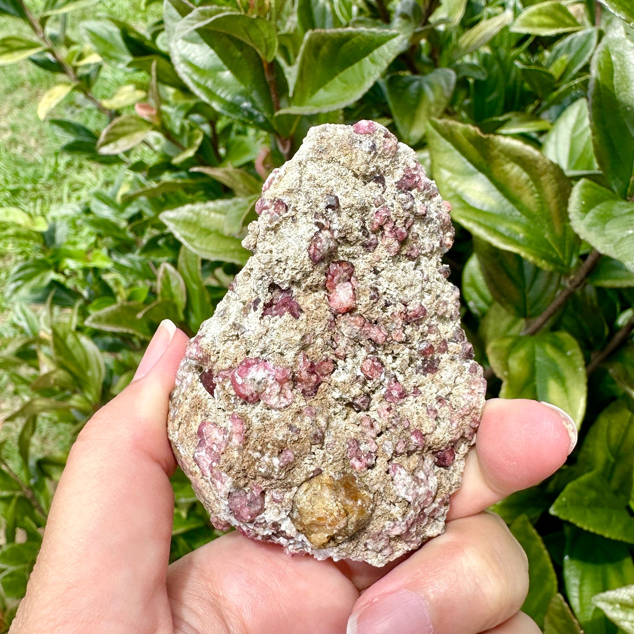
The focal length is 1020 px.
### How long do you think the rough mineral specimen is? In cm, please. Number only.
7.5

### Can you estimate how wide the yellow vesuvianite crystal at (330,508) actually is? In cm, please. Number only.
1.4

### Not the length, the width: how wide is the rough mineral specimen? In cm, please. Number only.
5.1

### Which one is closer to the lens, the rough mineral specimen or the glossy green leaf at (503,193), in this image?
rough mineral specimen

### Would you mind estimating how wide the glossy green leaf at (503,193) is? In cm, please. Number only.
2.0

